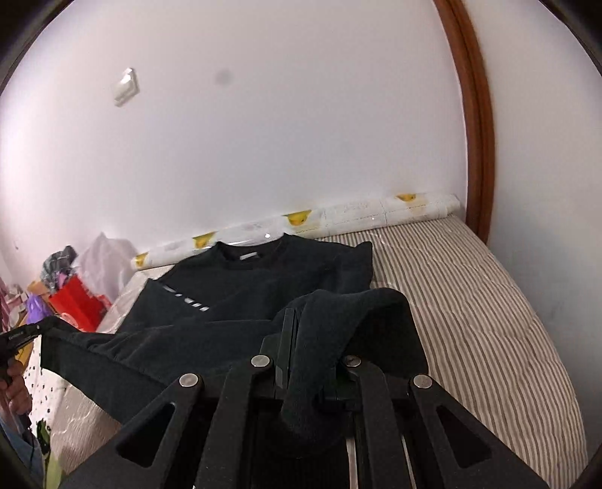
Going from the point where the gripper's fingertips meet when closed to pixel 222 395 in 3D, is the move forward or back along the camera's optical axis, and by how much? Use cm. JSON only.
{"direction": "back", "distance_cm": 6.8}

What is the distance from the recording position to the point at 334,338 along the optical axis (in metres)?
0.09

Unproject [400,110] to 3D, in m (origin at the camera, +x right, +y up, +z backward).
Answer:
(0.189, 0.283, -0.353)

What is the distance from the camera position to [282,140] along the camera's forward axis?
16.62 inches

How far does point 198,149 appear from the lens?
434 mm

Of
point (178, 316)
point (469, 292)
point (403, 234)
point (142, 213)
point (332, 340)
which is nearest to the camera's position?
point (332, 340)

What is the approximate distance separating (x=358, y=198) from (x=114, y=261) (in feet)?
2.40

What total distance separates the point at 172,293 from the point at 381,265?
1.309ft

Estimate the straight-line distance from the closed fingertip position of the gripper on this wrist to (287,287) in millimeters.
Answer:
217

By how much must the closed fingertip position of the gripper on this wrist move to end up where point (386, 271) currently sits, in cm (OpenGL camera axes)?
(13.6, 1.2, -23.4)

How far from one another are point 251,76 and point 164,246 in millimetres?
501

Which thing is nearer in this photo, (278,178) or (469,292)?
(469,292)

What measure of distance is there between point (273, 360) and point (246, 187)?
0.47 metres

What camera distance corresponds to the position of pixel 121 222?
0.53 meters

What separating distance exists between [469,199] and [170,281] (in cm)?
73.7

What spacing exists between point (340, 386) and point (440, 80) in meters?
0.51

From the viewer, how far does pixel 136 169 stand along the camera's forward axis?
17.82 inches

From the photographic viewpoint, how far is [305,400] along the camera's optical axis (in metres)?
0.07

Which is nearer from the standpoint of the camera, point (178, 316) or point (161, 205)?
point (178, 316)

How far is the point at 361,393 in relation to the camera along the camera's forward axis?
0.213 feet

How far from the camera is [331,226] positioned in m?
0.48

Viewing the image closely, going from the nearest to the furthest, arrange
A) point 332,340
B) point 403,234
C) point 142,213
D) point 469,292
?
point 332,340 < point 469,292 < point 403,234 < point 142,213

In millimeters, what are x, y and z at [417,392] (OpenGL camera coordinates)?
(39, -46, -62)

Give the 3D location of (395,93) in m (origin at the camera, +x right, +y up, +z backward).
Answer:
(0.174, 0.306, -0.331)

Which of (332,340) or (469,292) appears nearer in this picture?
(332,340)

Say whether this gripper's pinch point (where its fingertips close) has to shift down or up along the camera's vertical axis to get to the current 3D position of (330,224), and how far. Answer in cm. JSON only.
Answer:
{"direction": "up", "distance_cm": 10.4}

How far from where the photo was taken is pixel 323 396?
0.233ft
